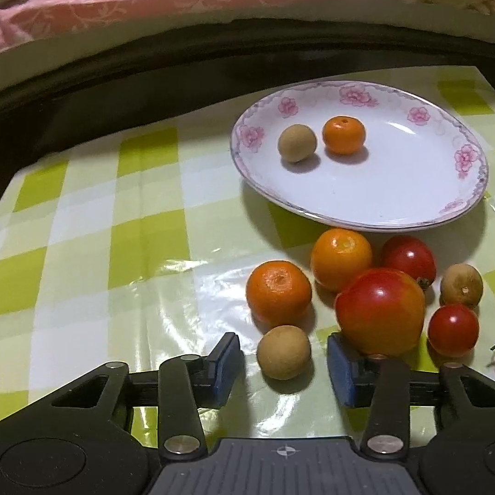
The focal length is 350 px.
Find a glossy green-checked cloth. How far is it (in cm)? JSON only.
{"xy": [125, 238], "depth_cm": 21.6}
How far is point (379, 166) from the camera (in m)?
0.246
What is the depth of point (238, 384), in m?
0.157
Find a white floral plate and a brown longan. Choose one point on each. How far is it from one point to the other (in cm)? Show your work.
White floral plate: pixel (402, 181), depth ≈ 23.5 cm
Brown longan: pixel (296, 143), depth ≈ 23.3 cm
Gap in the image plane ≈ 8.1 cm
Depth gap = 23.5 - 23.3 = 0.2 cm
Straight-line distance = √(gap in the image plane² + depth gap²) = √(8.1² + 0.2²) = 8.1 cm
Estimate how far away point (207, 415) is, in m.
0.147
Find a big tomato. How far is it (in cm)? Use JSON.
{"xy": [380, 311], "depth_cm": 13.8}
